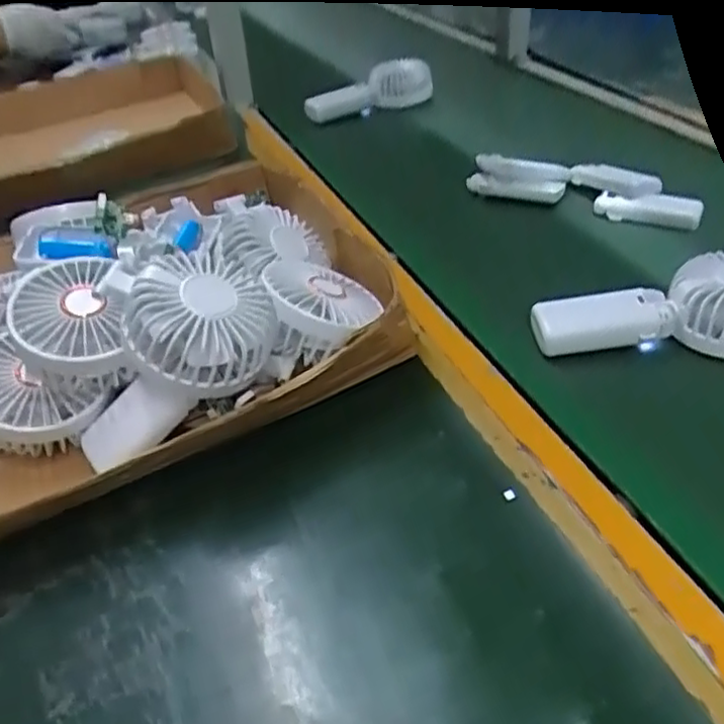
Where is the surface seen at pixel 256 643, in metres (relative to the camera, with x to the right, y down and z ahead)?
(-0.051, 0.136, 0.333)

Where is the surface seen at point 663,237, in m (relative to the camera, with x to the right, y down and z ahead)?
(0.300, -0.124, 0.686)

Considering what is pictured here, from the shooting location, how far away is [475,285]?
2.797 ft

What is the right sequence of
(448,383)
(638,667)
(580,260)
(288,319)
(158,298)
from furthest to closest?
1. (580,260)
2. (448,383)
3. (288,319)
4. (158,298)
5. (638,667)

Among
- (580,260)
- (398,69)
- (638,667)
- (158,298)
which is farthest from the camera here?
(398,69)

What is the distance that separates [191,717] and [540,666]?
0.158m

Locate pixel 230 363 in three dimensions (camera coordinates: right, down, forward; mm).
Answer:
(-75, 1, 391)

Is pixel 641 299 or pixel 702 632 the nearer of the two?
pixel 702 632

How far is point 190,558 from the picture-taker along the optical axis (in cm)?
38.3

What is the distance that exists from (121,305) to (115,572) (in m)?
0.149

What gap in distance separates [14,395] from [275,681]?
0.808 ft

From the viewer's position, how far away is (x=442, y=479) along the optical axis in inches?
16.11

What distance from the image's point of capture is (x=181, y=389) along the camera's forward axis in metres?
0.398

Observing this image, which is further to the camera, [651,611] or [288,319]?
[288,319]

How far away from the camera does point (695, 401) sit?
0.544 metres

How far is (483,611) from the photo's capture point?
0.336 m

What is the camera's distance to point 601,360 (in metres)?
0.524

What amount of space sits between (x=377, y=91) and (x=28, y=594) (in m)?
0.827

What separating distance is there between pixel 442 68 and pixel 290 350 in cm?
70.8

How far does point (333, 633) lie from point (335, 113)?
778mm

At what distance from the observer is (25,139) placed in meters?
0.910

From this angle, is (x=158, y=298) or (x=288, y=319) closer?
(x=158, y=298)

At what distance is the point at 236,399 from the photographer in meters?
0.420
